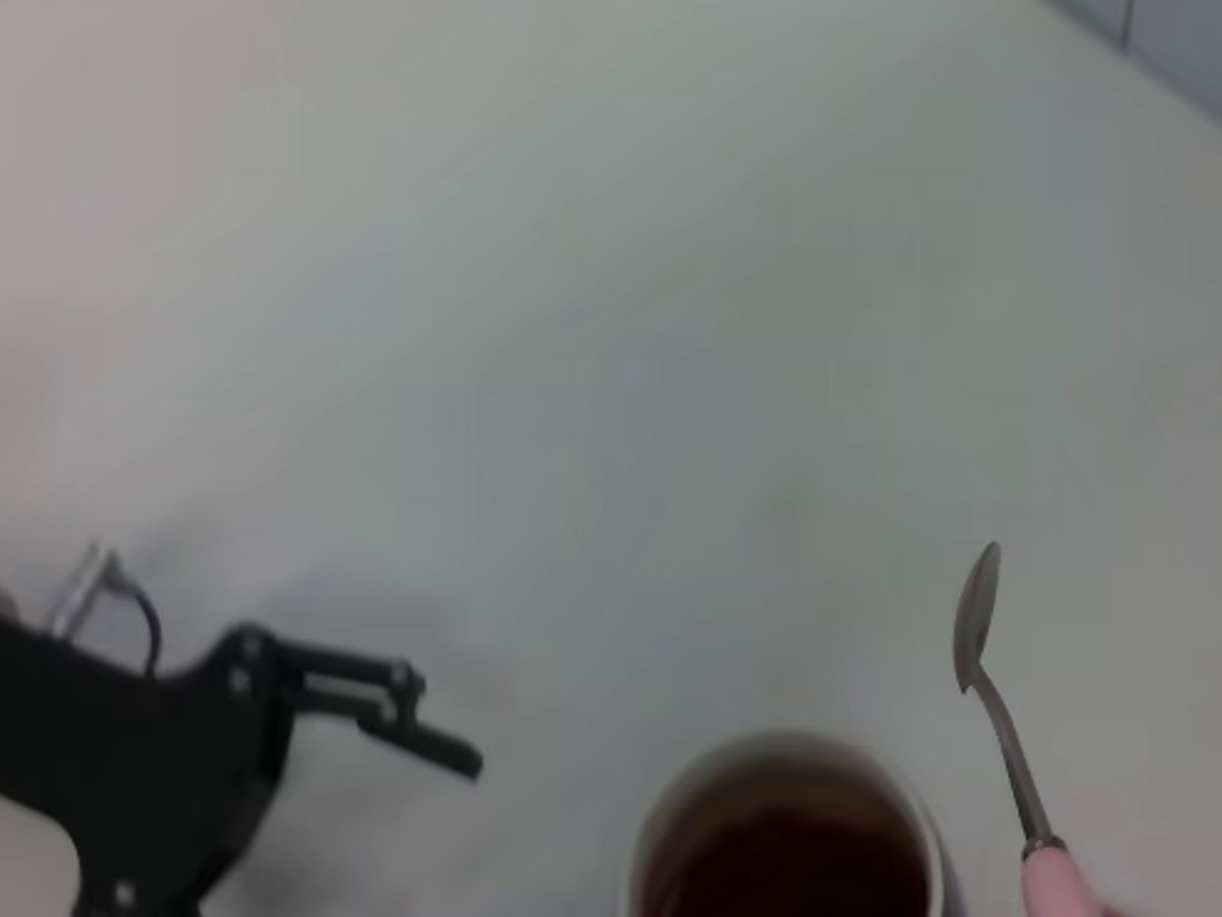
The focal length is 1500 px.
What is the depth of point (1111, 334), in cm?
55.0
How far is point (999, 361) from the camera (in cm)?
54.7
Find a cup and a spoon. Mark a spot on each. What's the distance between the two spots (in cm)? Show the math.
Cup: at (788, 823), depth ≈ 41.2 cm
Spoon: at (1051, 880), depth ≈ 42.8 cm
Gap in the image plane ≈ 7.8 cm
Depth gap = 42.8 - 41.2 = 1.6 cm
Distance = sqrt(gap in the image plane^2 + depth gap^2) = sqrt(7.8^2 + 1.6^2) = 8.0 cm
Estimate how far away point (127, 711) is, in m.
0.41
